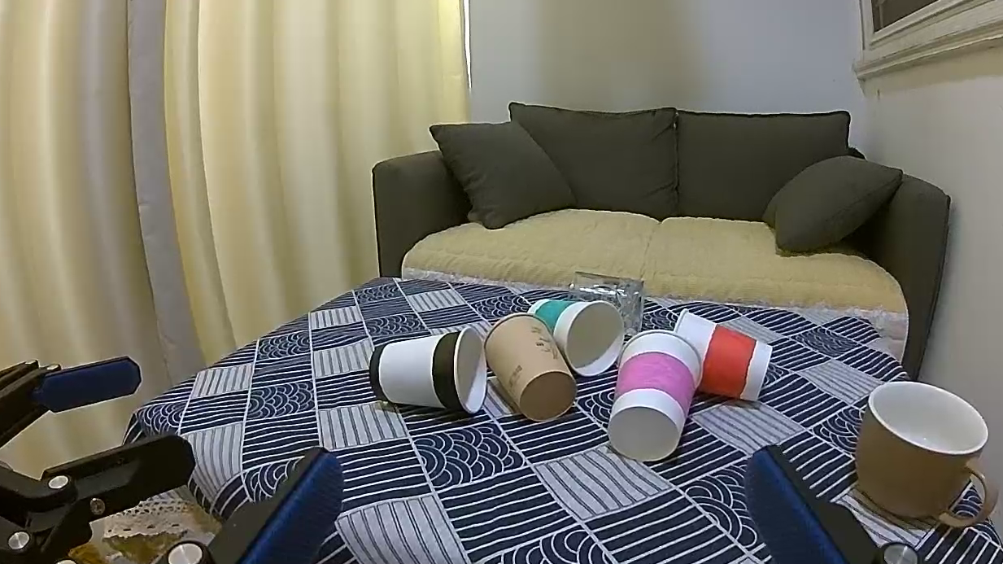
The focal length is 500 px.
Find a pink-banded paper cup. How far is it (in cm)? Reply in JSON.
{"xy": [660, 368], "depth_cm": 37.2}
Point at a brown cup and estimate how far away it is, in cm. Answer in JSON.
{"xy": [922, 464], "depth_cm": 23.4}
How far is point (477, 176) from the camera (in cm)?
124.3
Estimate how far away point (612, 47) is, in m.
1.476
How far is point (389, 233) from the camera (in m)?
1.175
